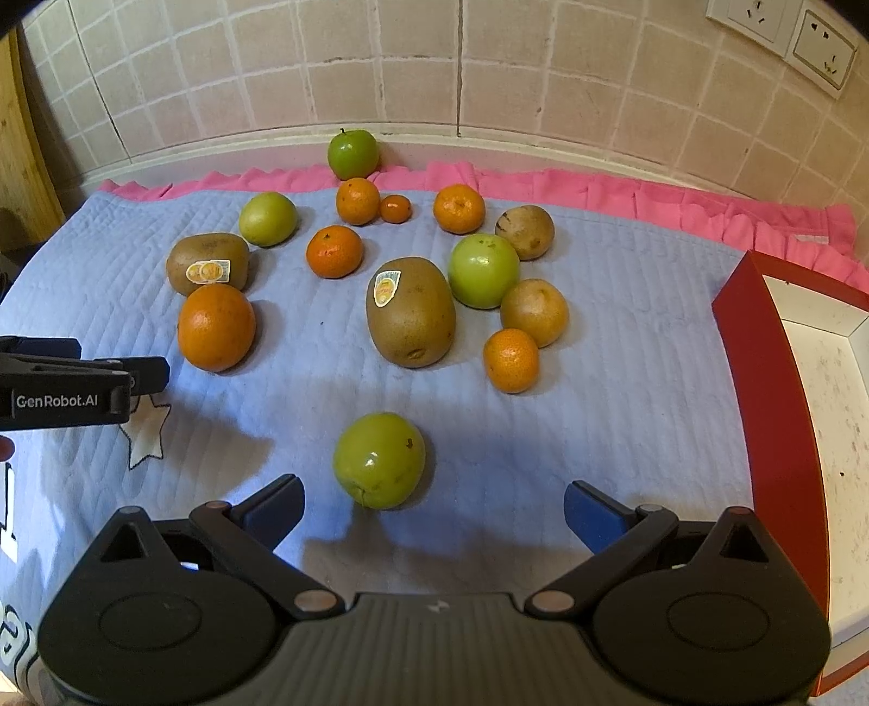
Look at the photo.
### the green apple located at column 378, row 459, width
about 4.4cm

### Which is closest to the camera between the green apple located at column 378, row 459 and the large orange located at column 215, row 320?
the green apple

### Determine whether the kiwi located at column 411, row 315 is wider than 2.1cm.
yes

